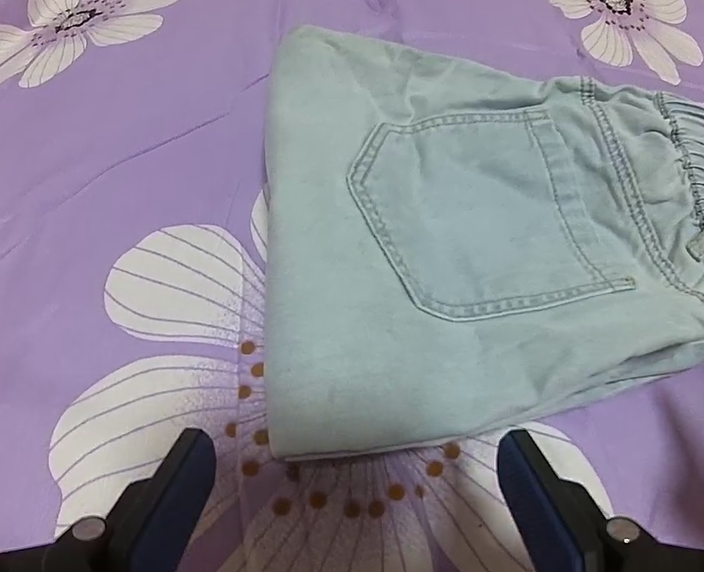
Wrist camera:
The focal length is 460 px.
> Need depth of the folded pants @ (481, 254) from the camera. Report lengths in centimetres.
18.2 centimetres
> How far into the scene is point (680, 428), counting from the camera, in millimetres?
158 millimetres
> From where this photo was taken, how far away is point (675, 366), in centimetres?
16.7 centimetres
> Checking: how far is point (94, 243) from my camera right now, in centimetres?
19.9 centimetres
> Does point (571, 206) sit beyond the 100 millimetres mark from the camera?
yes
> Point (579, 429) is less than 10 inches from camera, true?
yes
